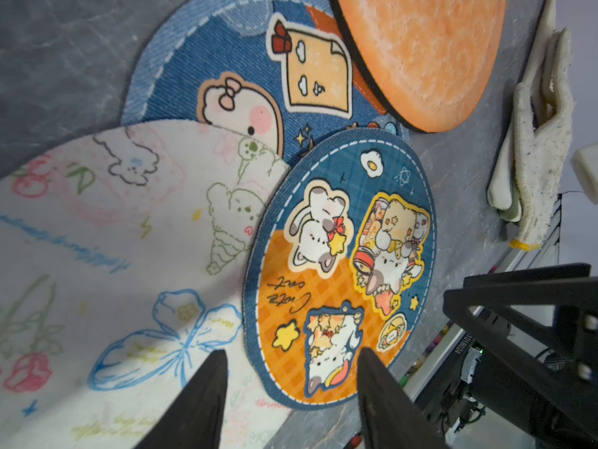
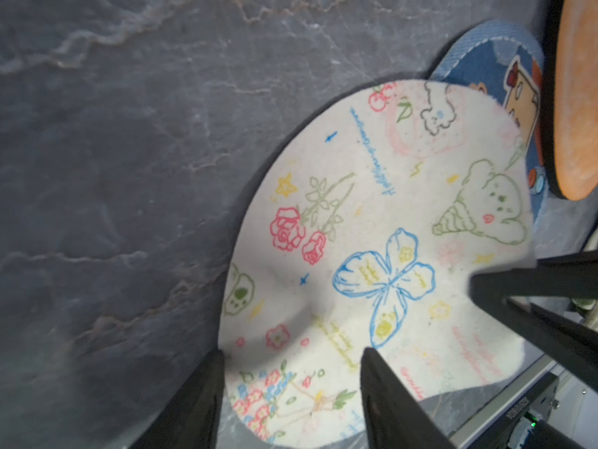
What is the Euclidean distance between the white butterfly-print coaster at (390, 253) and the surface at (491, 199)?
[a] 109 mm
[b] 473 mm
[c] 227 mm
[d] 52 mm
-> [d] 52 mm
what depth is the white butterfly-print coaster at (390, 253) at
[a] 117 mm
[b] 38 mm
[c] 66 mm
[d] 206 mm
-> [a] 117 mm
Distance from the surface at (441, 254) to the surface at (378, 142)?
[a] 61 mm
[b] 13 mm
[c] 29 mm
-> [a] 61 mm
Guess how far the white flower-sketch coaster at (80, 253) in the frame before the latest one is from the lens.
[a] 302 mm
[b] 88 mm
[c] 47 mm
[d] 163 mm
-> [b] 88 mm
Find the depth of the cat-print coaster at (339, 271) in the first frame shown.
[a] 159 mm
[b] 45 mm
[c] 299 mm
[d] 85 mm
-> [a] 159 mm
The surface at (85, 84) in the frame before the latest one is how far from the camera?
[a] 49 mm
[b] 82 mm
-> [b] 82 mm
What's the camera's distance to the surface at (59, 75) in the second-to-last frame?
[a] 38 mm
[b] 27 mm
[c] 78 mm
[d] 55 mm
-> [c] 78 mm
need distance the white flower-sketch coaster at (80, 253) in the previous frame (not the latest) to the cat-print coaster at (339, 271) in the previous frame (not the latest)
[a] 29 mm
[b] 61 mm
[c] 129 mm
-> [c] 129 mm
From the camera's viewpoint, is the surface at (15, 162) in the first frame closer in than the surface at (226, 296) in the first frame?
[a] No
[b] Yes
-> [b] Yes
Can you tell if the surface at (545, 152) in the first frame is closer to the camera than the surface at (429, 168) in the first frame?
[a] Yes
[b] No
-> [b] No
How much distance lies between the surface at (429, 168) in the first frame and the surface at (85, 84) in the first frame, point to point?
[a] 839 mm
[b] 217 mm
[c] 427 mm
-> [b] 217 mm
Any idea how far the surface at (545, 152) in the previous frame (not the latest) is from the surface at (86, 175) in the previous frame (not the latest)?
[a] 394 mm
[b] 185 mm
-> [a] 394 mm
